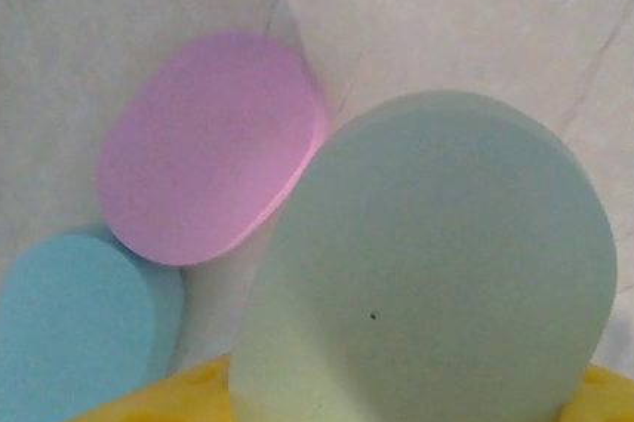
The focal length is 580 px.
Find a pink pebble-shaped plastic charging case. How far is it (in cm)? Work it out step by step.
Location: (215, 139)
Opposite edges: (124, 244), (293, 53)
Apparent size = sqrt((293 - 124)^2 + (244 - 53)^2) = 255 px
Physical size ≈ 5.9 cm
Distance from the camera = focal length * physical size / apparent size = 580 * 5.9 / 255 = 13.4 cm
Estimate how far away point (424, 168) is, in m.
0.067
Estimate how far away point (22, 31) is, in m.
0.159
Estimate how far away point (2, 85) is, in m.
0.161
